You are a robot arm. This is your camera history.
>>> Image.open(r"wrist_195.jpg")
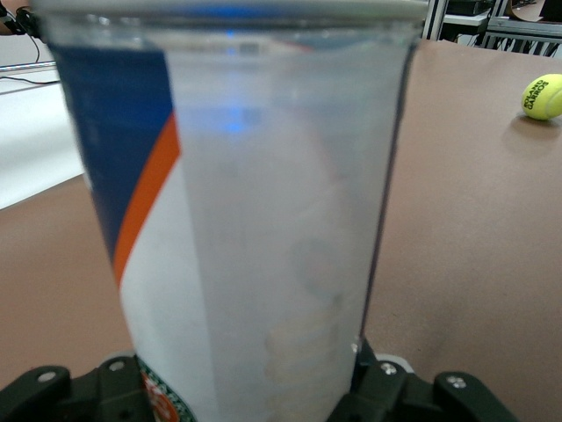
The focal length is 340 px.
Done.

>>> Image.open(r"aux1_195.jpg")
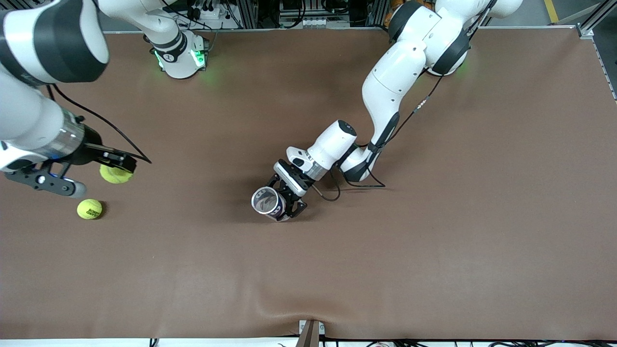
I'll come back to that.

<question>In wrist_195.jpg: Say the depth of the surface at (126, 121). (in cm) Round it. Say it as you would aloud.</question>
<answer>Seven centimetres.</answer>
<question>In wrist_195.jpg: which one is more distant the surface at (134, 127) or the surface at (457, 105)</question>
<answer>The surface at (457, 105).</answer>
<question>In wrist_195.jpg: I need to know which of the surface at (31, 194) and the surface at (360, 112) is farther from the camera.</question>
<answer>The surface at (31, 194).</answer>
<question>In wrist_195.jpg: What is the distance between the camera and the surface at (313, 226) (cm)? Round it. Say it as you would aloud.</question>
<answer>Eight centimetres.</answer>
